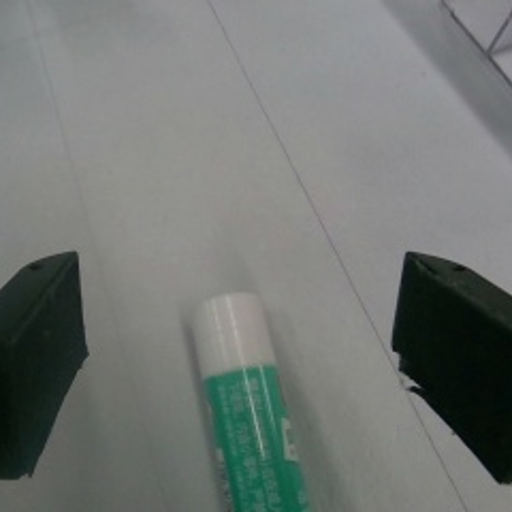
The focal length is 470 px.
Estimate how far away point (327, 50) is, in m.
0.23
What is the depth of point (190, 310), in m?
0.18
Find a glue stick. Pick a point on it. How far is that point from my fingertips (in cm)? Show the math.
Where the fingertips would meet: at (234, 282), depth ~ 11.2 cm
Glue stick: at (248, 402), depth ~ 14.2 cm
Forward = object depth - fingertip depth = 14.2 - 11.2 = 3.0 cm
Right of the fingertips ~ 0.7 cm
Down from the fingertips ~ 3.8 cm
Straight-line distance = sqrt(forward**2 + right**2 + down**2) = sqrt(3.0**2 + 0.7**2 + 3.8**2) = 4.9 cm
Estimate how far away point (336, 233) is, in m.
0.19
